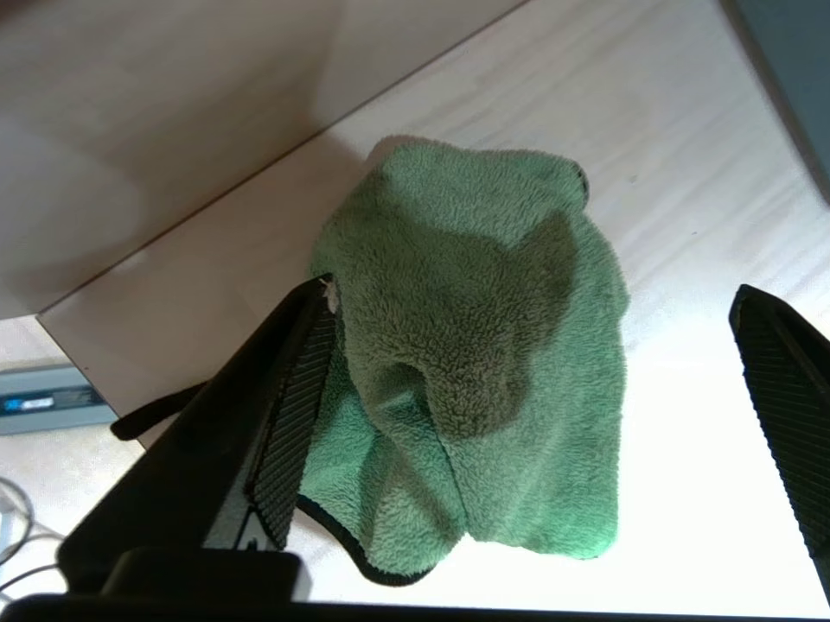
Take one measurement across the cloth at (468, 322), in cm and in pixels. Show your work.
Real size ~ 13.8 cm
Edge pixels: (459, 540), (476, 151)
Size in the image = sqrt((476 - 459)**2 + (540 - 151)**2) = 389 px
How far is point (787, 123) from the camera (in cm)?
25.7
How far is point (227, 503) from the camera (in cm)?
7.0
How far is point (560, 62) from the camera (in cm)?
24.1
